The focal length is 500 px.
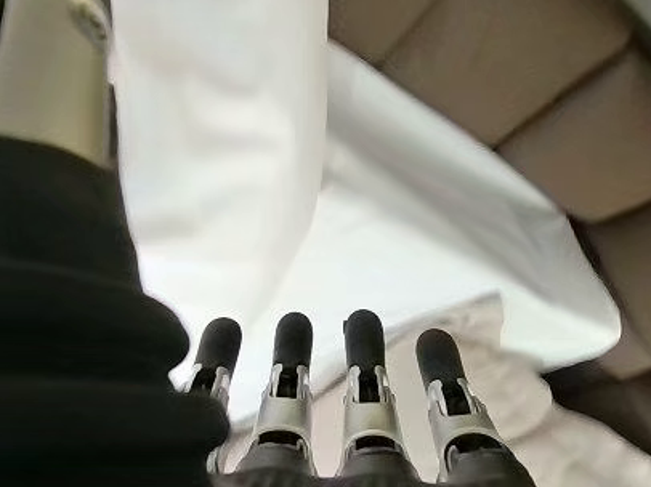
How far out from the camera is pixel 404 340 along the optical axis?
56.6 centimetres

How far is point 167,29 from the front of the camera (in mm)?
366

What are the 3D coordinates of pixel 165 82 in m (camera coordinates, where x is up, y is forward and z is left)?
(0.121, 0.371, 0.119)

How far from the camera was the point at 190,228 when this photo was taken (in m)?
0.422

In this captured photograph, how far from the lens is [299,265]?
0.483m

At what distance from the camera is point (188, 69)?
37.2 centimetres

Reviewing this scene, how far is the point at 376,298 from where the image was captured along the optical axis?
1.731 ft

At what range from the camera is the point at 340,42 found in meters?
0.474

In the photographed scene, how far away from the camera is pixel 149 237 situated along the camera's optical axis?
425mm

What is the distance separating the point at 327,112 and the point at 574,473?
495mm

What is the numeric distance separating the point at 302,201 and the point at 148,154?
0.424 feet

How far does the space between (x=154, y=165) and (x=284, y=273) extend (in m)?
0.160

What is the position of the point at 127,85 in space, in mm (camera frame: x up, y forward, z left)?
(117, 369, 147)

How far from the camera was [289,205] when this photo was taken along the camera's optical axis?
42.7 centimetres

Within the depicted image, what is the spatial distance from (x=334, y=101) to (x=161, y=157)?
17.0 cm

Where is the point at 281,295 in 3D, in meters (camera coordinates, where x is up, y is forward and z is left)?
(-0.053, 0.518, 0.046)

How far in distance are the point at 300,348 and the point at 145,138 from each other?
0.963ft
